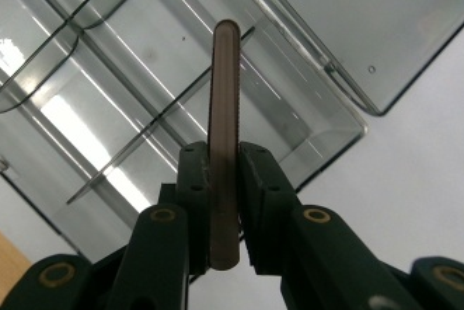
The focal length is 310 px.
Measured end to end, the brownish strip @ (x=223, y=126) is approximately 70 mm.
